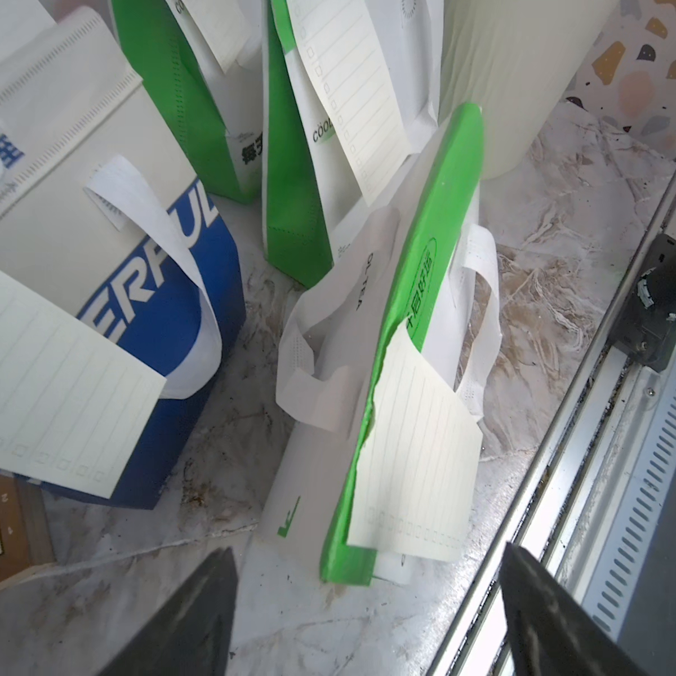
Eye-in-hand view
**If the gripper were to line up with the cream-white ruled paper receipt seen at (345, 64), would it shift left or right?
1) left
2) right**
1)

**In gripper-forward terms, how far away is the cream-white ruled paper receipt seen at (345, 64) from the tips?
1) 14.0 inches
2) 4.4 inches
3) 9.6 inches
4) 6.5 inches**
3)

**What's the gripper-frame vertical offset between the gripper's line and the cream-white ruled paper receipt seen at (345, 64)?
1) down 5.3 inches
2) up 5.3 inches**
2)

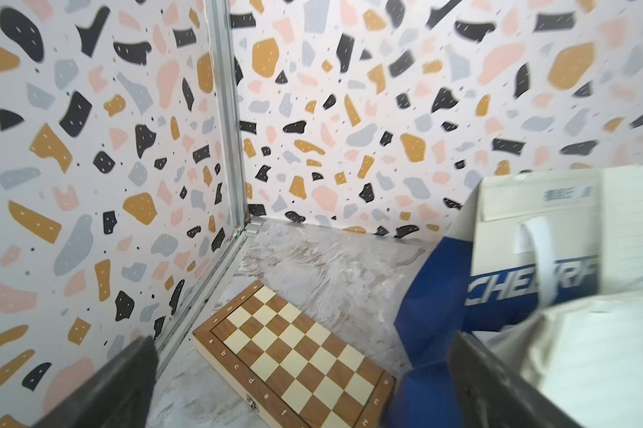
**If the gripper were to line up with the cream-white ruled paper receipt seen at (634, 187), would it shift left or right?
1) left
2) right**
2)

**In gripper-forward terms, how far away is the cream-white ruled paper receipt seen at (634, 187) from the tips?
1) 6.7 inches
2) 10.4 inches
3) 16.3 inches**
1)

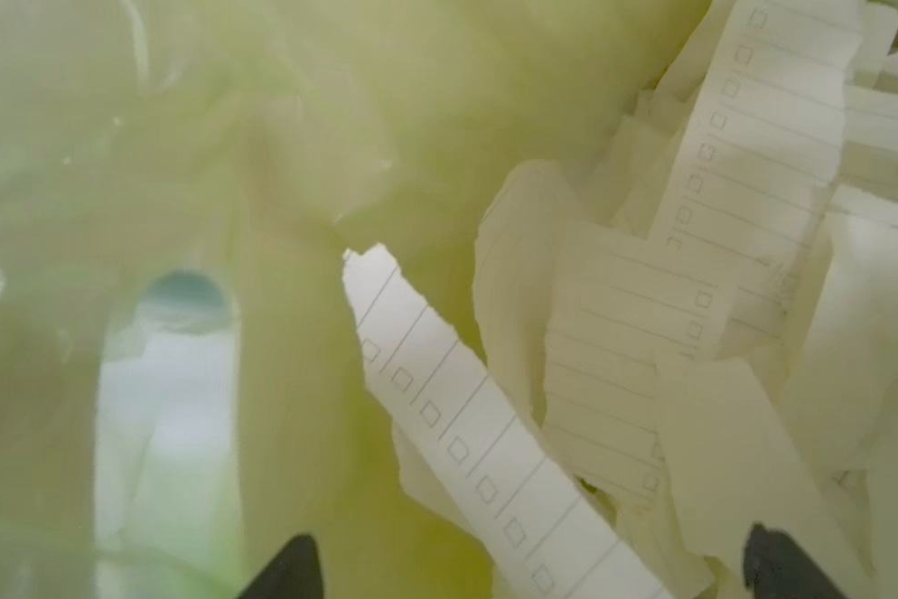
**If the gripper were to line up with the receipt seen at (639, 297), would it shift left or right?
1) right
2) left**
1)

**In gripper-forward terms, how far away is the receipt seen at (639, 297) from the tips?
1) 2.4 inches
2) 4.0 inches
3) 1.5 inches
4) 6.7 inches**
2)

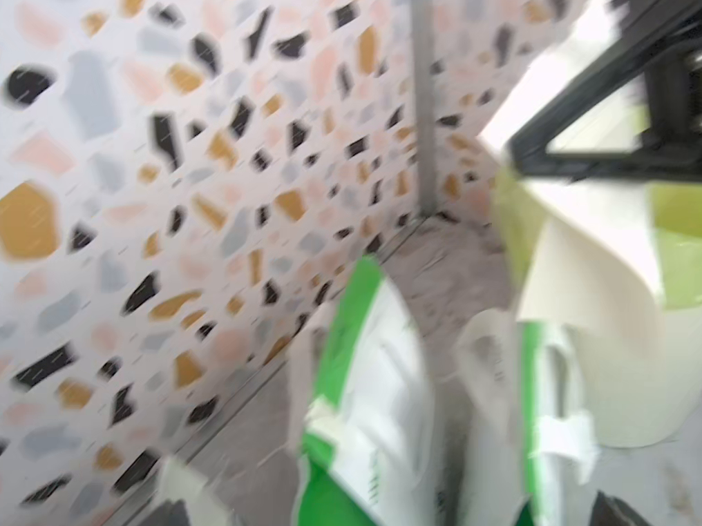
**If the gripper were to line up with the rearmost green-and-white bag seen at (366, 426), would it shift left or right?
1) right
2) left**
2)

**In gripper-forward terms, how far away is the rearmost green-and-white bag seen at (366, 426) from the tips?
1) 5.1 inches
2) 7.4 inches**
2)

